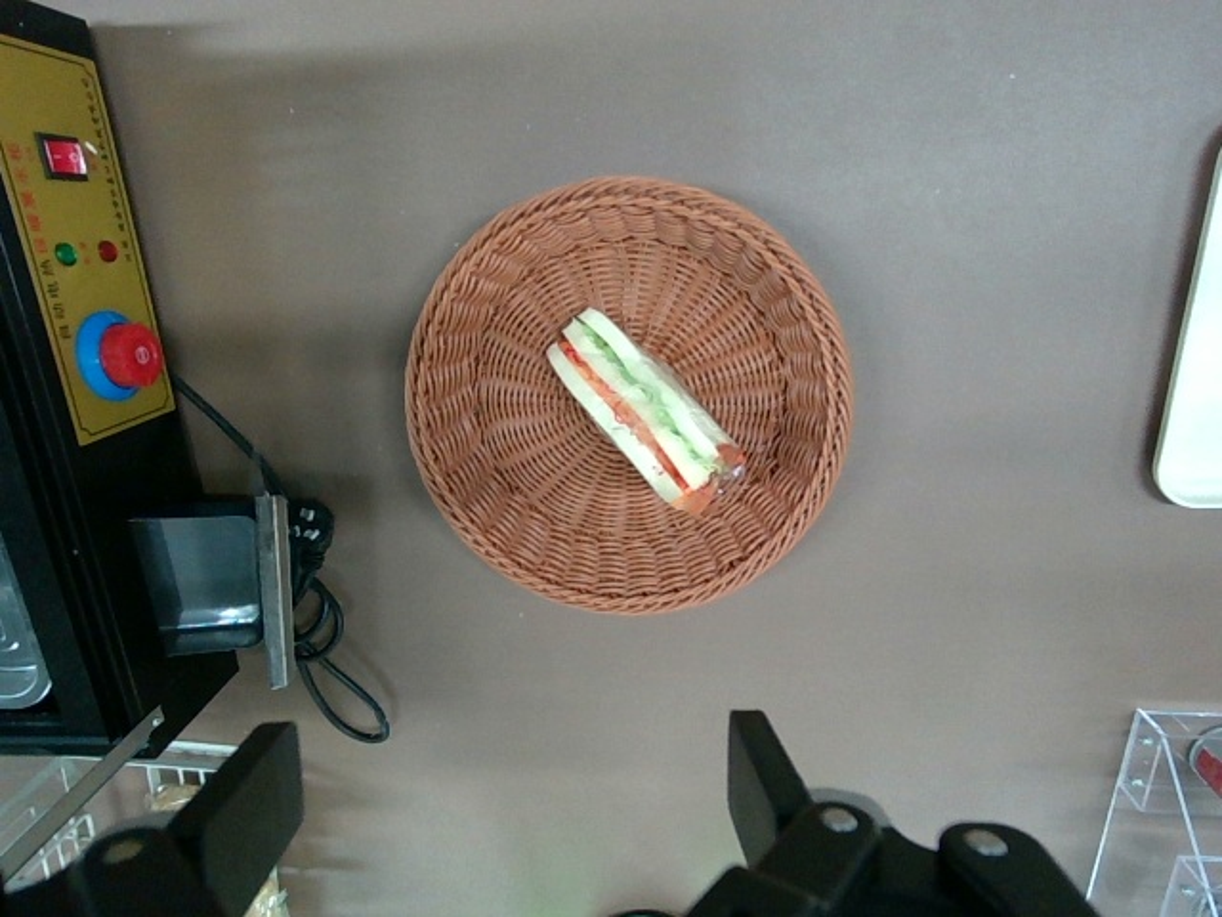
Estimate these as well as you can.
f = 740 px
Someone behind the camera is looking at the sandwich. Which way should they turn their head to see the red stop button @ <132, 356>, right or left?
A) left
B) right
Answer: A
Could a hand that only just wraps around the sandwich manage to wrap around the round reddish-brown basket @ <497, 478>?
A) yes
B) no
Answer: B
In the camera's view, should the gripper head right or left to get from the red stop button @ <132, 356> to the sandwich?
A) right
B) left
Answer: A
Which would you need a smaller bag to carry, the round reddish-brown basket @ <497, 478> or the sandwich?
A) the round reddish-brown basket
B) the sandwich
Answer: B
